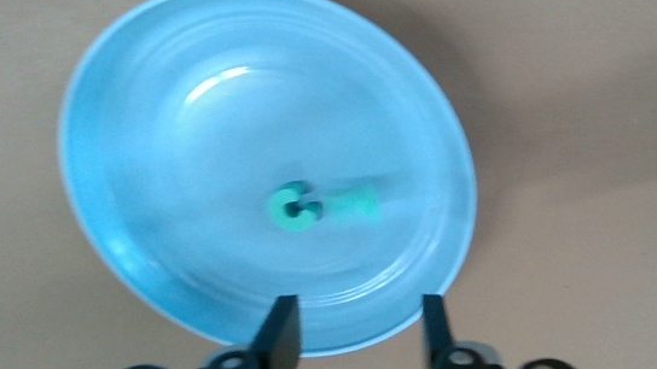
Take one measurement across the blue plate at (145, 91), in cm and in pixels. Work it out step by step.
Real span ≈ 19.5 cm
Edges: (59, 133), (476, 200)
Apparent span = √((476 - 59)² + (200 - 133)²) = 422 px
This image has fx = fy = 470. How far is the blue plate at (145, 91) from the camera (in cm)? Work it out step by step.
Distance from the camera = focal length × real span / apparent span = 470 × 19.5 / 422 = 21.7 cm
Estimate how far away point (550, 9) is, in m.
0.201
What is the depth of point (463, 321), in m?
0.270
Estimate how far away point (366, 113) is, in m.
0.216
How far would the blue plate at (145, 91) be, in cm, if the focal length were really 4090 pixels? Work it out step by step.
Distance from the camera = focal length × real span / apparent span = 4090 × 19.5 / 422 = 189.0 cm
